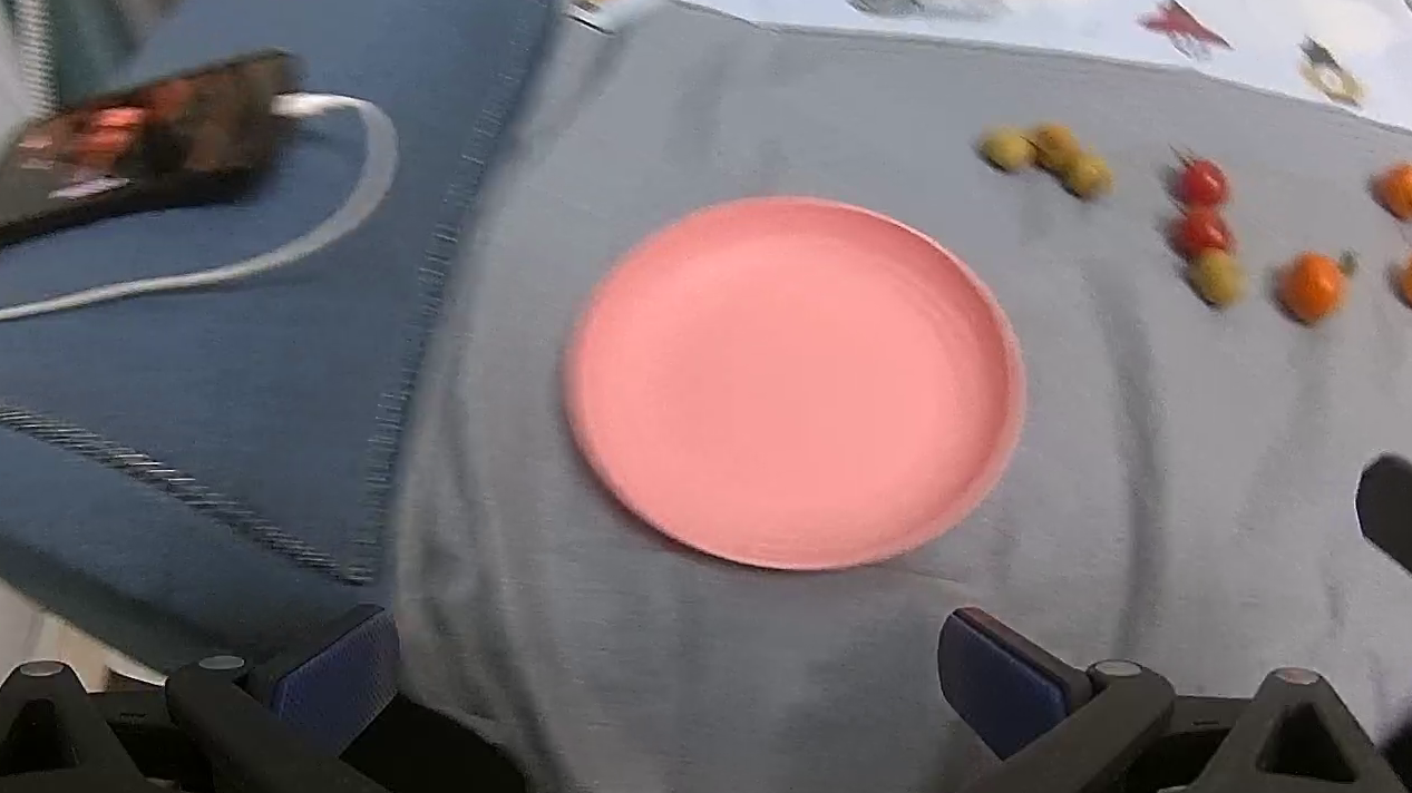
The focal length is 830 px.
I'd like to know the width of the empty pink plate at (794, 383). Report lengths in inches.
8.1 inches
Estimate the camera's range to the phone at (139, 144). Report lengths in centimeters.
27.3 centimeters
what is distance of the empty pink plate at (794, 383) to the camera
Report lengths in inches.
14.9 inches
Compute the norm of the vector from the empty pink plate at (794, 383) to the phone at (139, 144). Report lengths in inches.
12.1 inches
